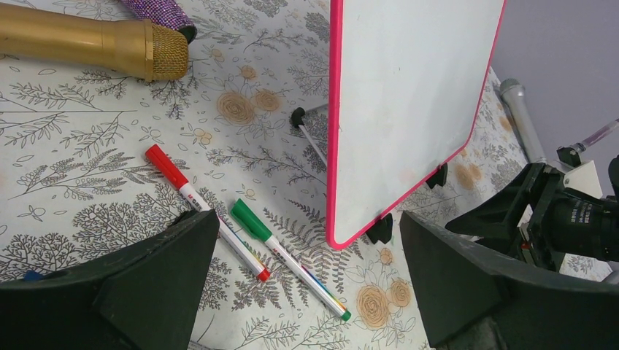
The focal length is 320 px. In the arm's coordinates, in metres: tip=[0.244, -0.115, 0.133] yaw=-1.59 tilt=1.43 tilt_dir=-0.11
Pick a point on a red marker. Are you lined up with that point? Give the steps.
Red marker: at (155, 154)
Spot straight below the gripper: (227, 273)
Gap right in the image ≈ -0.072 m
Gap up in the image ≈ 0.080 m
Image right, in the arm's axes = (cos(yaw), sin(yaw)) = (cos(-1.59), sin(-1.59)) = (-0.019, -1.000)
Image up, in the arm's axes = (-sin(yaw), cos(yaw)) = (1.000, -0.019)
Move = gap right × image right + gap up × image up = -0.072 × (-0.019, -1.000) + 0.080 × (1.000, -0.019) = (0.081, 0.070) m
New position = tip + move = (0.244, -0.115) + (0.081, 0.070) = (0.325, -0.045) m
Distance to move = √(0.081² + 0.070²) = 0.107 m
Lined up (within 0.02 m)? 0.107 ≥ 0.02, so no
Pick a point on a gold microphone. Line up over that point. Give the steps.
Gold microphone: at (132, 47)
Spot straight below the gripper: (227, 273)
Gap right in the image ≈ -0.109 m
Gap up in the image ≈ 0.150 m
Image right, in the arm's axes = (cos(yaw), sin(yaw)) = (cos(-1.59), sin(-1.59)) = (-0.019, -1.000)
Image up, in the arm's axes = (-sin(yaw), cos(yaw)) = (1.000, -0.019)
Move = gap right × image right + gap up × image up = -0.109 × (-0.019, -1.000) + 0.150 × (1.000, -0.019) = (0.152, 0.106) m
New position = tip + move = (0.244, -0.115) + (0.152, 0.106) = (0.396, -0.009) m
Distance to move = √(0.152² + 0.106²) = 0.185 m
Lined up to begin with (within 0.02 m)? 0.185 ≥ 0.02, so no
